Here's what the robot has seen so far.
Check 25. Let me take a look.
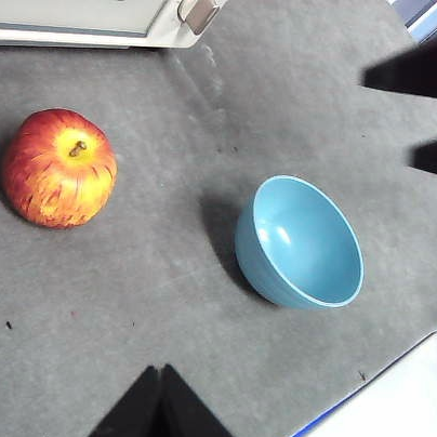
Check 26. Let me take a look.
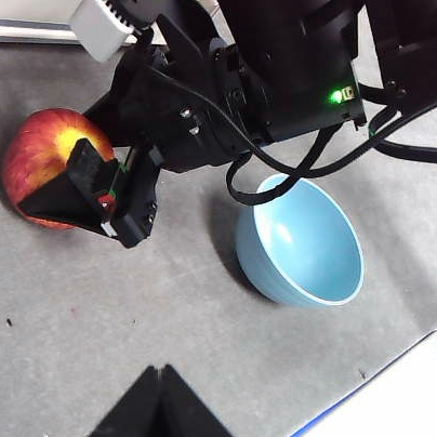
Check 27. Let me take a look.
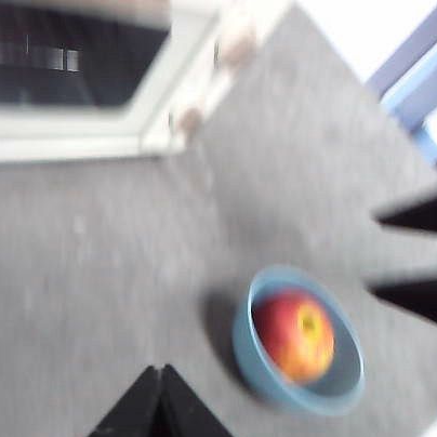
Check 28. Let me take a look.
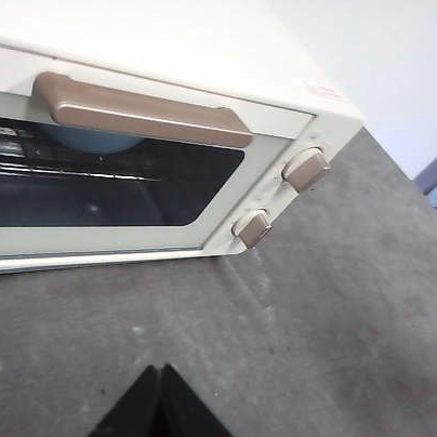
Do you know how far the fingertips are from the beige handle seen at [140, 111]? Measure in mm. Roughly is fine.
Roughly 174 mm.
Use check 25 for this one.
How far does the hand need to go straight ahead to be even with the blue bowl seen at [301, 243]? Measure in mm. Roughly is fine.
Roughly 344 mm.
